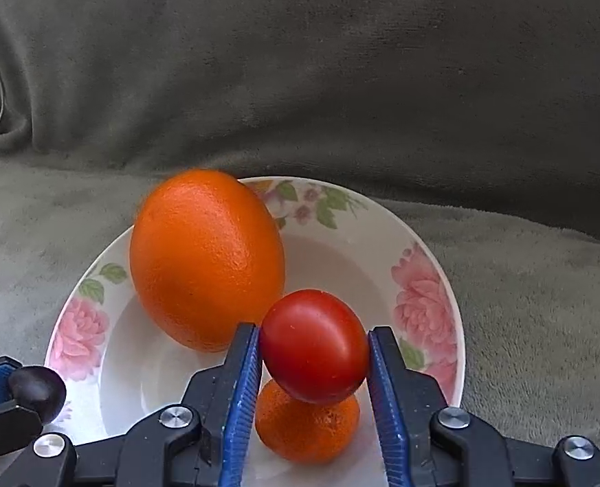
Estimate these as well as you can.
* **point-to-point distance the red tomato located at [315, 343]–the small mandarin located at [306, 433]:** 0.044m
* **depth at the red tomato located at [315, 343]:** 0.107m
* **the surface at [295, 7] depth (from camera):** 0.180m
